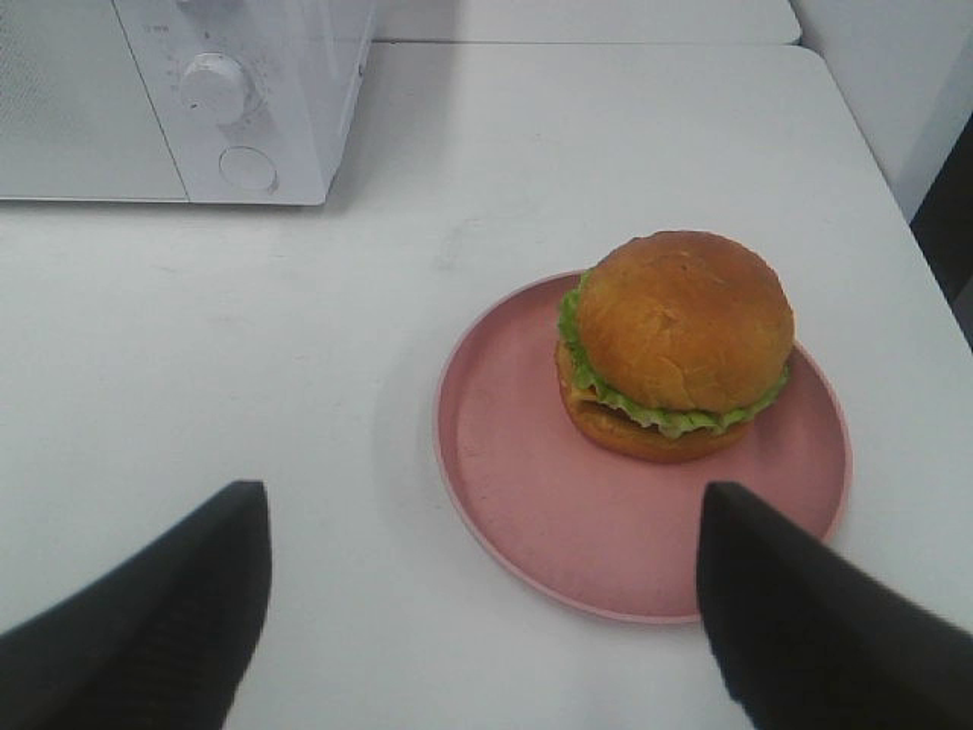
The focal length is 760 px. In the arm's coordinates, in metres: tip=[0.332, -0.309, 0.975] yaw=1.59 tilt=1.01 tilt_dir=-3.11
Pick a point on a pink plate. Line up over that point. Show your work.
Pink plate: pixel (596, 525)
Going straight down, the gripper lands: below the image
Offset right in the image ≈ 0.058 m
Offset up in the image ≈ 0.104 m
Image right, in the arm's axes = (cos(yaw), sin(yaw)) = (cos(1.59), sin(1.59)) = (-0.019, 1.000)
Image up, in the arm's axes = (-sin(yaw), cos(yaw)) = (-1.000, -0.019)
Move = offset right × image right + offset up × image up = 0.058 × (-0.019, 1.000) + 0.104 × (-1.000, -0.019) = (-0.105, 0.056) m
New position = tip + move = (0.332, -0.309) + (-0.105, 0.056) = (0.227, -0.253) m
Distance to move = √((-0.105)² + 0.056²) = 0.119 m
Lined up before moving (within 0.02 m)? 0.119 ≥ 0.02, so no
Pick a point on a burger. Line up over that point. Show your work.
Burger: pixel (677, 327)
Going straight down, the gripper lands: below the image
Offset right in the image ≈ 0.088 m
Offset up in the image ≈ 0.159 m
Image right, in the arm's axes = (cos(yaw), sin(yaw)) = (cos(1.59), sin(1.59)) = (-0.019, 1.000)
Image up, in the arm's axes = (-sin(yaw), cos(yaw)) = (-1.000, -0.019)
Move = offset right × image right + offset up × image up = 0.088 × (-0.019, 1.000) + 0.159 × (-1.000, -0.019) = (-0.161, 0.085) m
New position = tip + move = (0.332, -0.309) + (-0.161, 0.085) = (0.171, -0.224) m
Distance to move = √((-0.161)² + 0.085²) = 0.182 m
Lined up before moving (within 0.02 m)? 0.182 ≥ 0.02, so no
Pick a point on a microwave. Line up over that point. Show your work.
Microwave: pixel (137, 99)
Going straight down, the gripper lands: below the image
Offset right in the image ≈ -0.205 m
Offset up in the image ≈ 0.345 m
Image right, in the arm's axes = (cos(yaw), sin(yaw)) = (cos(1.59), sin(1.59)) = (-0.019, 1.000)
Image up, in the arm's axes = (-sin(yaw), cos(yaw)) = (-1.000, -0.019)
Move = offset right × image right + offset up × image up = -0.205 × (-0.019, 1.000) + 0.345 × (-1.000, -0.019) = (-0.341, -0.212) m
New position = tip + move = (0.332, -0.309) + (-0.341, -0.212) = (-0.009, -0.521) m
Distance to move = √((-0.341)² + (-0.212)²) = 0.402 m
Lined up before moving (within 0.02 m)? 0.402 ≥ 0.02, so no
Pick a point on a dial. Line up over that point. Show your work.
Dial: pixel (218, 92)
Going straight down, the gripper lands: below the image
Offset right in the image ≈ -0.149 m
Offset up in the image ≈ 0.326 m
Image right, in the arm's axes = (cos(yaw), sin(yaw)) = (cos(1.59), sin(1.59)) = (-0.019, 1.000)
Image up, in the arm's axes = (-sin(yaw), cos(yaw)) = (-1.000, -0.019)
Move = offset right × image right + offset up × image up = -0.149 × (-0.019, 1.000) + 0.326 × (-1.000, -0.019) = (-0.323, -0.155) m
New position = tip + move = (0.332, -0.309) + (-0.323, -0.155) = (0.009, -0.464) m
Distance to move = √((-0.323)² + (-0.155)²) = 0.358 m
Lined up before moving (within 0.02 m)? 0.358 ≥ 0.02, so no
